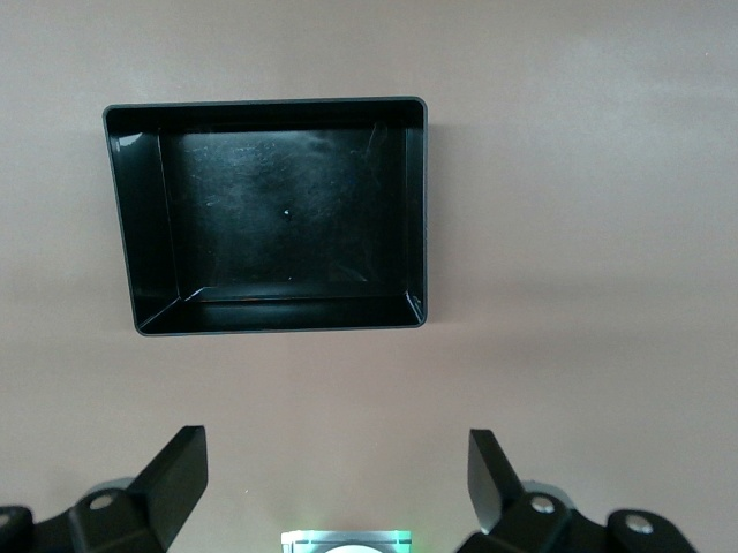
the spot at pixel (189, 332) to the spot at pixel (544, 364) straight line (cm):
47
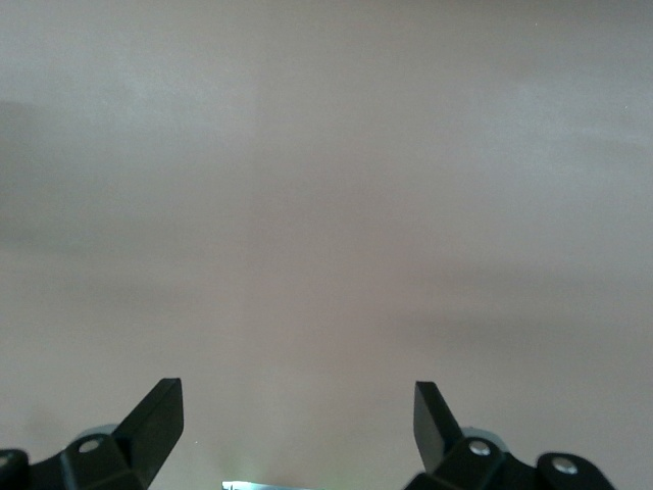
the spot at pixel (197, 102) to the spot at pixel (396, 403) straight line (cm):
56
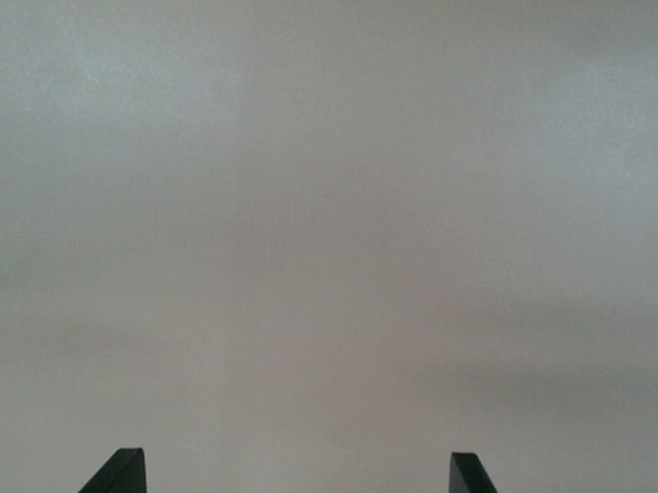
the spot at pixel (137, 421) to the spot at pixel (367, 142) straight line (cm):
44
